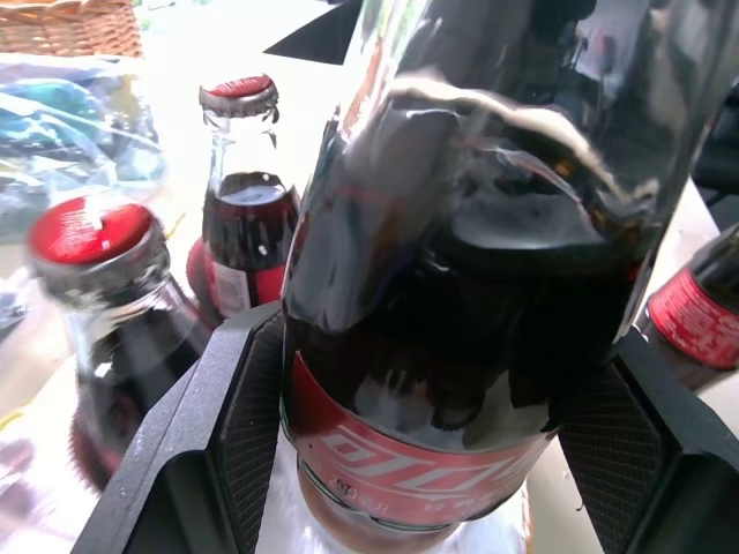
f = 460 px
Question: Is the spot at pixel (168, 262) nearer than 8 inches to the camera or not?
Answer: yes

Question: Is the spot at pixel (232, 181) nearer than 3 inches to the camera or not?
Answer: no

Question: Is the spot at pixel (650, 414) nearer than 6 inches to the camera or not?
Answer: yes

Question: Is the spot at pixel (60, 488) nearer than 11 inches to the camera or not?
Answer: yes

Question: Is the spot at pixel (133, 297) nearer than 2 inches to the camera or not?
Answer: no

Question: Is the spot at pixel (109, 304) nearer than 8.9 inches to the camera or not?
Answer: yes

